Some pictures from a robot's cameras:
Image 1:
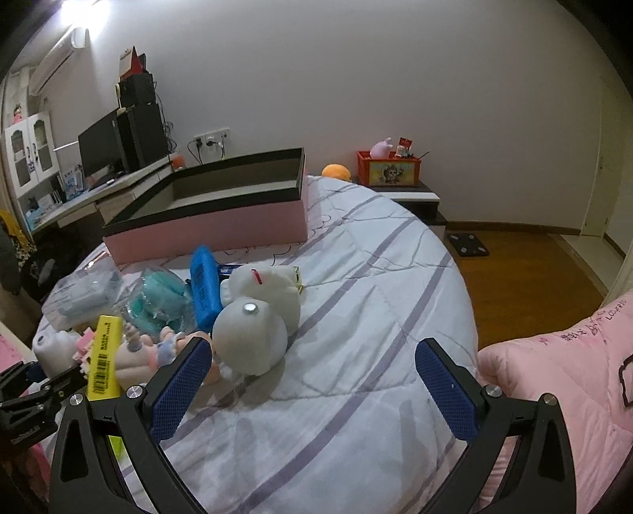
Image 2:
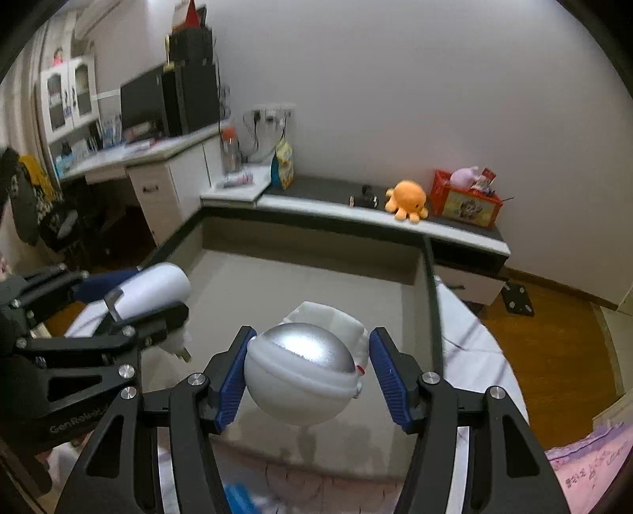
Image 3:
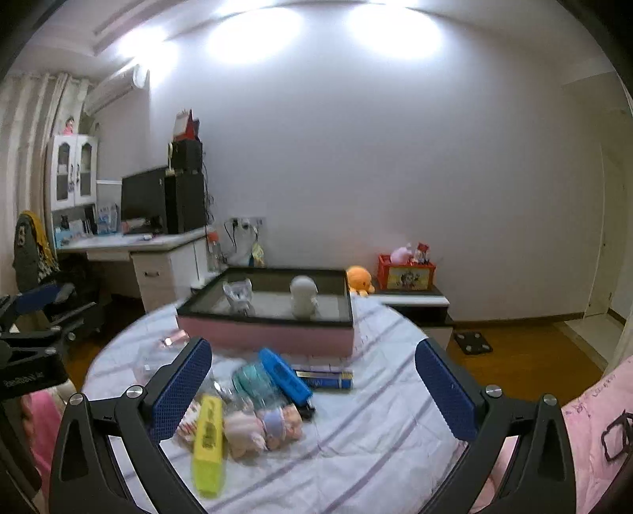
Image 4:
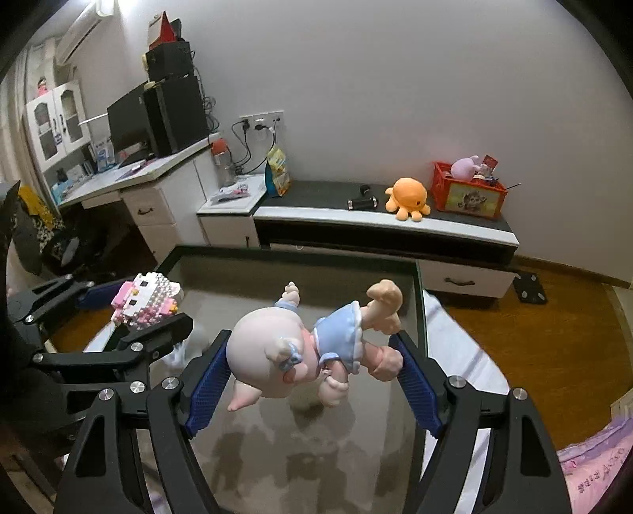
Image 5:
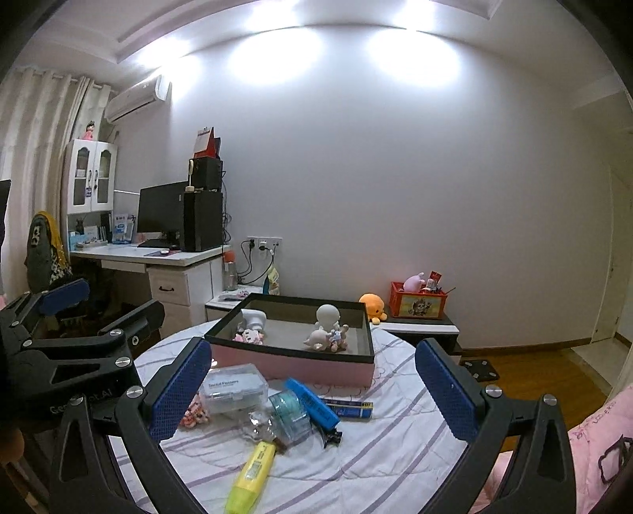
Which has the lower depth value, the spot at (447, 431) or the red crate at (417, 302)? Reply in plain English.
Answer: Should be the spot at (447, 431).
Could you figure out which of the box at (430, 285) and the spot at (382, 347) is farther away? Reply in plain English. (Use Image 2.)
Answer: The box at (430, 285), by depth.
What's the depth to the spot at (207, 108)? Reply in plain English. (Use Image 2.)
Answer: About 944 mm from the camera.
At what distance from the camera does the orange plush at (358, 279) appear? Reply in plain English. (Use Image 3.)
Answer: It's roughly 1278 mm from the lens.
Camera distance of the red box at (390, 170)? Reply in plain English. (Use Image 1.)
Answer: Depth: 1155 mm.
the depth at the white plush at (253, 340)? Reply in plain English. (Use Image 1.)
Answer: It's about 118 mm away.
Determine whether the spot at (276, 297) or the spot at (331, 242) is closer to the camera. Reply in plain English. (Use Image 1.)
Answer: The spot at (276, 297), by the look of it.
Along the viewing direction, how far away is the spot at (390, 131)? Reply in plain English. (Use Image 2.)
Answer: It's about 989 mm away.
